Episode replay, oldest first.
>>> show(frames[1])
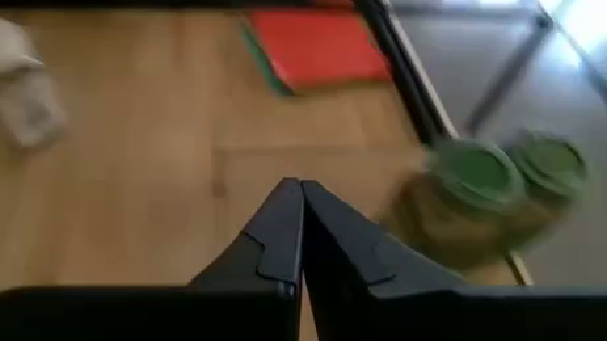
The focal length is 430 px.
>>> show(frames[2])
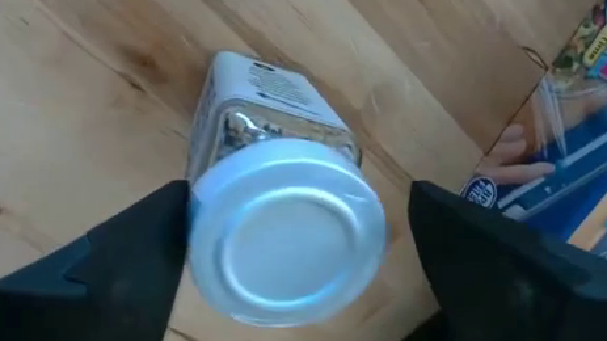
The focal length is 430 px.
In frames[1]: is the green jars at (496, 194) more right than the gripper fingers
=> Yep.
